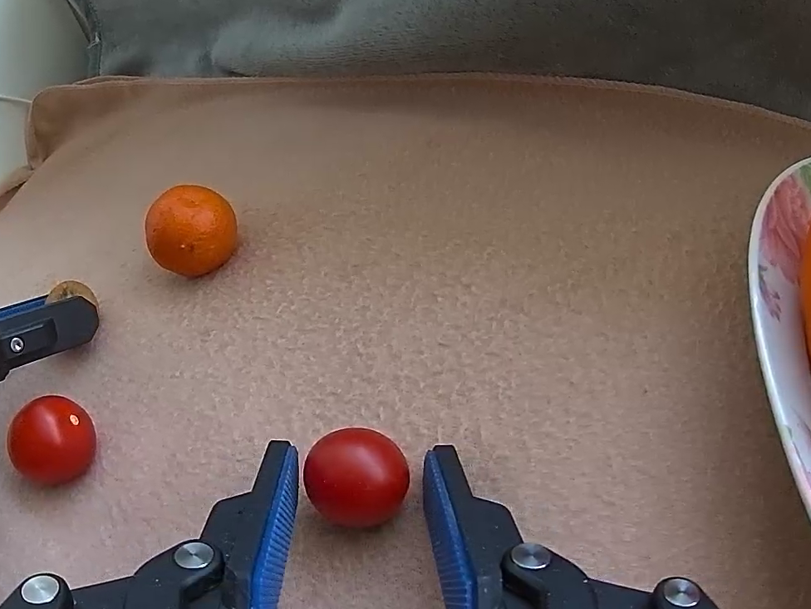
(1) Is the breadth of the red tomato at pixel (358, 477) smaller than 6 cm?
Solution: yes
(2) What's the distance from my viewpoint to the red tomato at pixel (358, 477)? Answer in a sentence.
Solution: In this image, the depth of the red tomato at pixel (358, 477) is roughly 110 mm.
